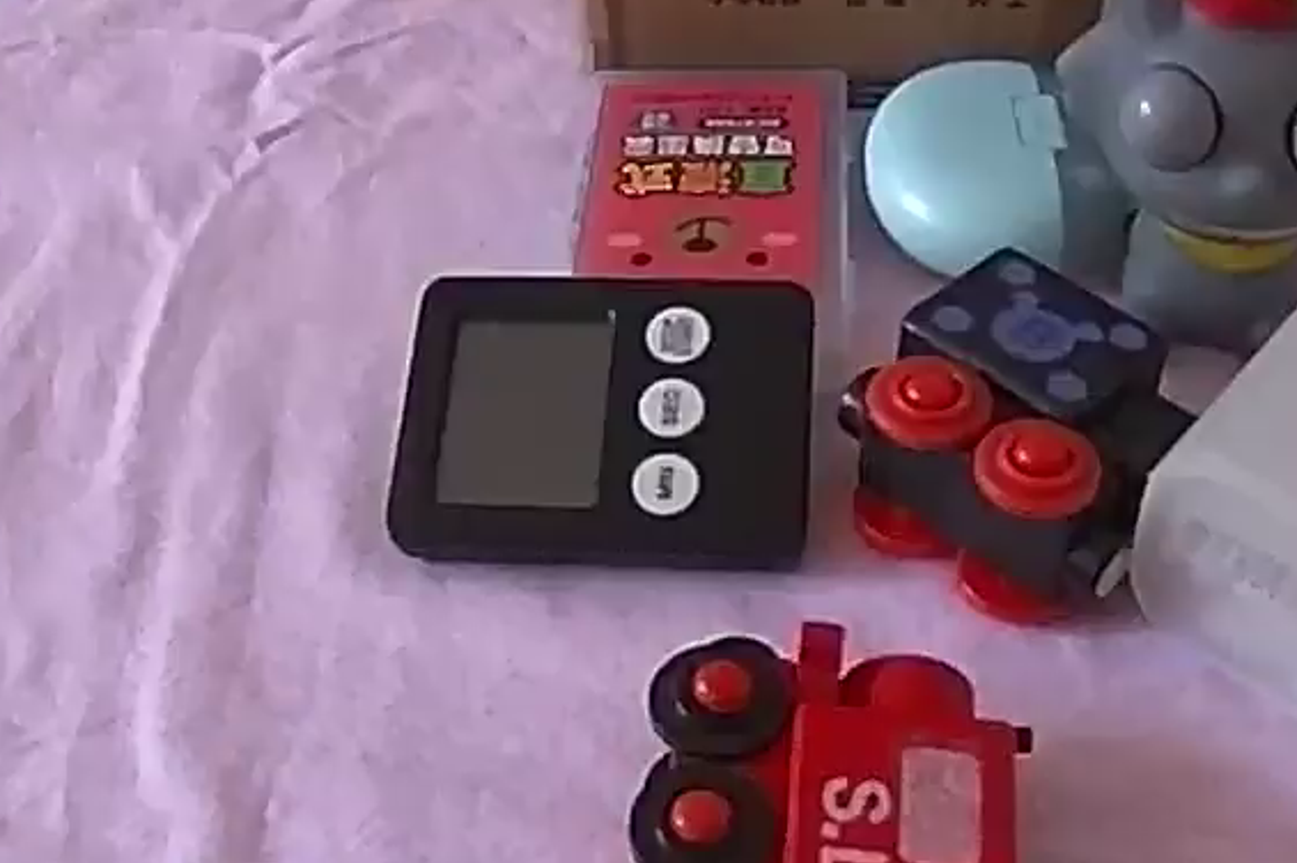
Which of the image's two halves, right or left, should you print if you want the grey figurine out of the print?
left
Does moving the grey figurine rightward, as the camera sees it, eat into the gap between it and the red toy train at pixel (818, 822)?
no
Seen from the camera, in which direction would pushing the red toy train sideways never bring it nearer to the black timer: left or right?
right
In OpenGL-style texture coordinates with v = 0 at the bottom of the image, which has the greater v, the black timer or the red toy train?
the black timer
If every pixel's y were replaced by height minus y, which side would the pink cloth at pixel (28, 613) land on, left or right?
left
